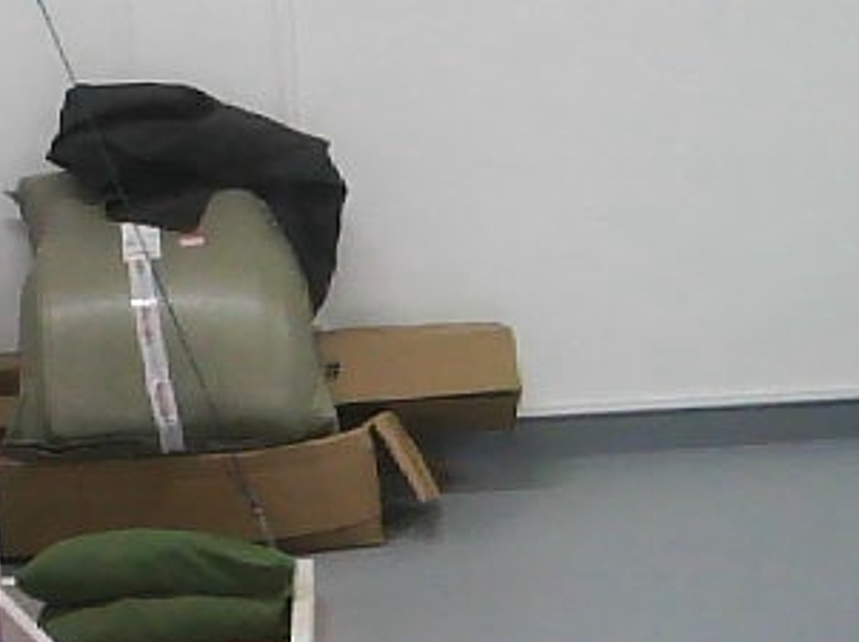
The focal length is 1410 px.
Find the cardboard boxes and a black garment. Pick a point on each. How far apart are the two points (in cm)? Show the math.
Cardboard boxes: pixel (186, 486), depth: about 283.0 cm
Black garment: pixel (198, 149), depth: about 289.9 cm
Difference in the image plane: about 69.2 cm
Depth difference = 289.9 - 283.0 = 6.9 cm
Distance = sqrt(difference in the image plane^2 + depth difference^2) = sqrt(69.2^2 + 6.9^2) = 69.5 cm
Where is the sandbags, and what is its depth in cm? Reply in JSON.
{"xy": [155, 569], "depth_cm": 240.8}
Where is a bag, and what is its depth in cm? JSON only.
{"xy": [198, 338], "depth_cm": 276.7}
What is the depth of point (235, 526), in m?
2.87
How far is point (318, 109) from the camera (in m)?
3.17
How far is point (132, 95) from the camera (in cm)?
289.1
